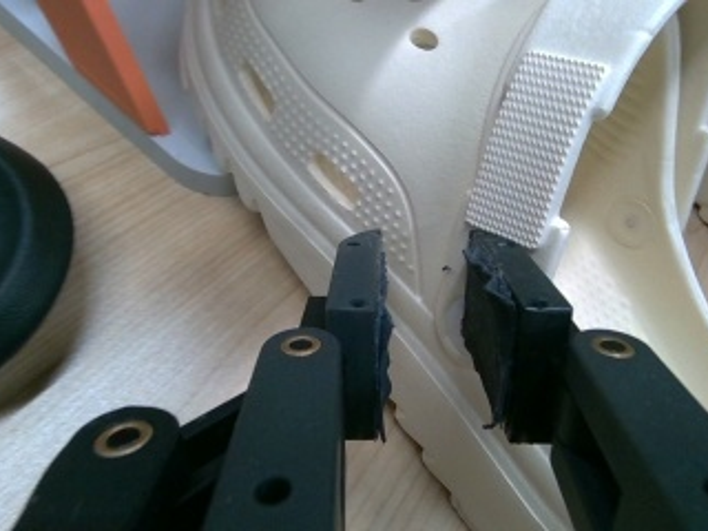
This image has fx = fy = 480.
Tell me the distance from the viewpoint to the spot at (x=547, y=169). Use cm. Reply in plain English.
Around 8.5 cm.

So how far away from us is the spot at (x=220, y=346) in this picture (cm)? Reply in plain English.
Somewhere near 15.1 cm.

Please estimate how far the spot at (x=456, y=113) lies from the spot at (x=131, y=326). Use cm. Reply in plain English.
roughly 11.1 cm

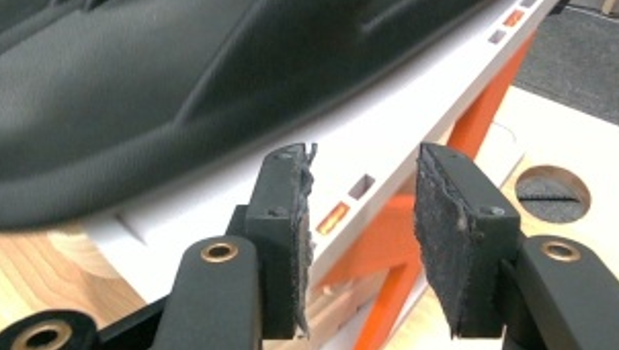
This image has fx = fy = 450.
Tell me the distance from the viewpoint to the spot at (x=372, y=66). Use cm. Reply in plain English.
Around 14.1 cm.

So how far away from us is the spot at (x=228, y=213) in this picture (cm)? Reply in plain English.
Somewhere near 13.5 cm.

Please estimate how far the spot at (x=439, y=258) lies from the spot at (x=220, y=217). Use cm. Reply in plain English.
roughly 7.0 cm

